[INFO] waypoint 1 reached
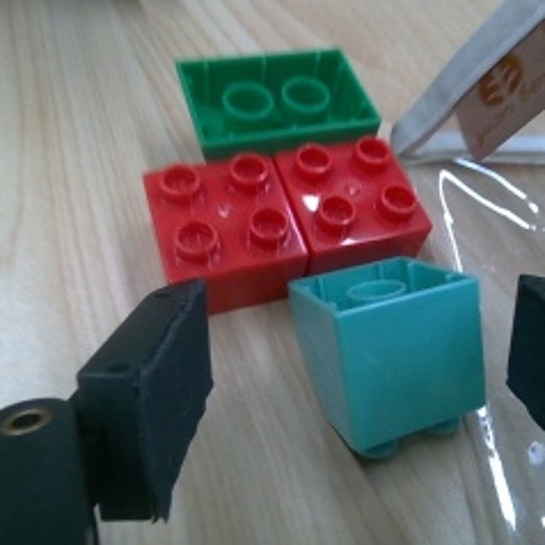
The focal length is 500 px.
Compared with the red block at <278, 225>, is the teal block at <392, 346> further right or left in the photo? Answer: right
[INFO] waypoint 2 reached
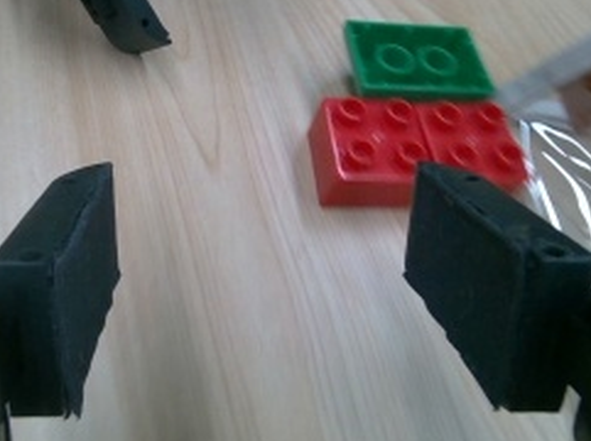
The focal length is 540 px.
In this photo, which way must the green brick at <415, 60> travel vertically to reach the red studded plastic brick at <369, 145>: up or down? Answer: down
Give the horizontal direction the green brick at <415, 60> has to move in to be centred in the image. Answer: left
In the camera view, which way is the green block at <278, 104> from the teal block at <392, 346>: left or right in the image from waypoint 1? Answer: left
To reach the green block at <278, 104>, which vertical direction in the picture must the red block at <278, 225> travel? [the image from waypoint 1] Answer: up
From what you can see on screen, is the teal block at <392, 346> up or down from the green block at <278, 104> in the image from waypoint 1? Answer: down
